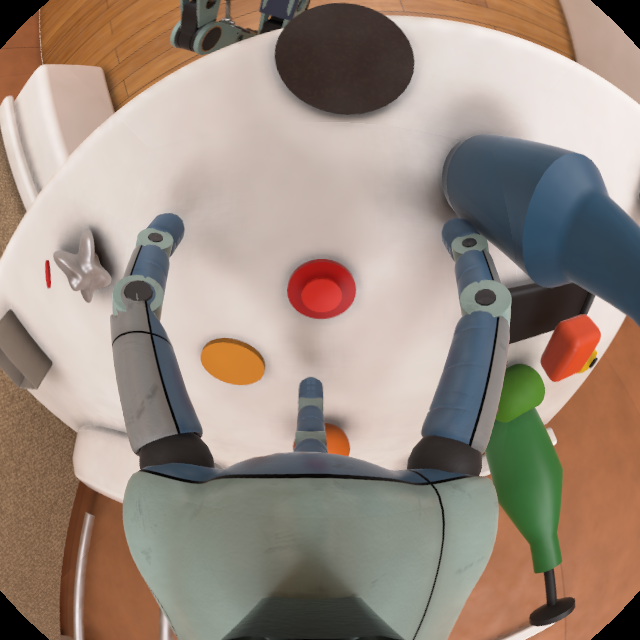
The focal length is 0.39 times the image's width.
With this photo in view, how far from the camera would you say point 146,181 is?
0.105 m

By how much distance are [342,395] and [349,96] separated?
0.234m

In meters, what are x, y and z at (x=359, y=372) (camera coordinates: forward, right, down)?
(0.214, 0.034, 0.046)

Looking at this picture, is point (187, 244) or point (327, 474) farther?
point (187, 244)

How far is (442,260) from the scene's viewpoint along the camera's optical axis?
0.144 metres

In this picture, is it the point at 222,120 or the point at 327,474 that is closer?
the point at 327,474

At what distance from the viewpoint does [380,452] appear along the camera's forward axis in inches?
14.12

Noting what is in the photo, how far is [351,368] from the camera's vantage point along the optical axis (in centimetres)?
21.0

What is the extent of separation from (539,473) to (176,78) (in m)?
0.494

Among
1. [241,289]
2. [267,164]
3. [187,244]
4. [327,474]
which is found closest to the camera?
[327,474]

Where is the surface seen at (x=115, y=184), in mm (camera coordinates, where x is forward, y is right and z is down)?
(102, -124, -82)

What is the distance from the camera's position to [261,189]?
11.6 centimetres

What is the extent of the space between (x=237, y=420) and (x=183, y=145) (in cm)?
28.0

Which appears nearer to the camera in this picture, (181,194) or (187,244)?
(181,194)

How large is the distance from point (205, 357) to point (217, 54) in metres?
0.209

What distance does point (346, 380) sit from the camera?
0.222m

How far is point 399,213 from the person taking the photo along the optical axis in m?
0.125

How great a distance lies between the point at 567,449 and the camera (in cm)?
40.5

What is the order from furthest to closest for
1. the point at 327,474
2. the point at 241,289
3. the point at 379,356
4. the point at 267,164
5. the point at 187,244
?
the point at 379,356
the point at 241,289
the point at 187,244
the point at 267,164
the point at 327,474

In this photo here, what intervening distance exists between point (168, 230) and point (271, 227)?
57 millimetres

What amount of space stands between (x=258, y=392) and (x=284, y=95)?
235mm

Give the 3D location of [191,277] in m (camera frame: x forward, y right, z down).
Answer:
(0.149, -0.084, -0.028)

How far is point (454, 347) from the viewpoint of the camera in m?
0.064
